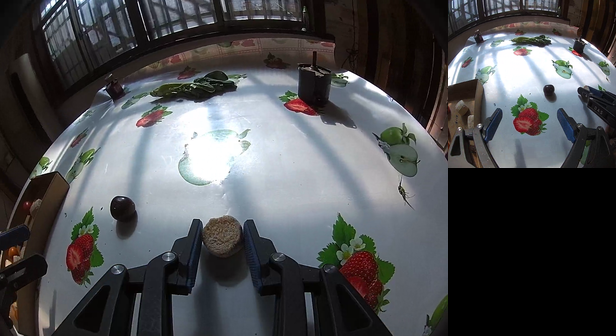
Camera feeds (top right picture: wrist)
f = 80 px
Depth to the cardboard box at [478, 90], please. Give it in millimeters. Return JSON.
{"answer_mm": 157}

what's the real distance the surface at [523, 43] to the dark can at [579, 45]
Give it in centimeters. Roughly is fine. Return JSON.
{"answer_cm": 28}

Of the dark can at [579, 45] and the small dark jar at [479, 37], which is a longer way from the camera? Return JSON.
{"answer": "small dark jar"}

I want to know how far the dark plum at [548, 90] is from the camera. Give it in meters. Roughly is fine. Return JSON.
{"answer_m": 0.18}

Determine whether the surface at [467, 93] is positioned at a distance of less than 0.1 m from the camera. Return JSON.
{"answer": false}

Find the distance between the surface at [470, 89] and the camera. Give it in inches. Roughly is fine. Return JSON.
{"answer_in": 7}

